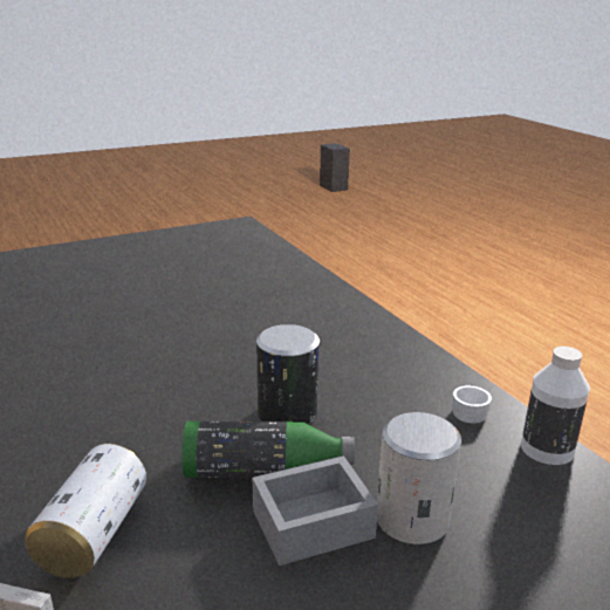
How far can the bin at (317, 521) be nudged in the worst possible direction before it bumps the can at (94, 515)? 0.111 m
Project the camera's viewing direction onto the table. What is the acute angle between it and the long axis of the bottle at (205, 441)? 90 degrees
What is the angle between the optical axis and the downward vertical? 65 degrees
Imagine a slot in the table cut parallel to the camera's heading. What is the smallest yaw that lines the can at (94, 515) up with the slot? 11 degrees
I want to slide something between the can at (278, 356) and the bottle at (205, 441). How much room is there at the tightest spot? 0.046 m
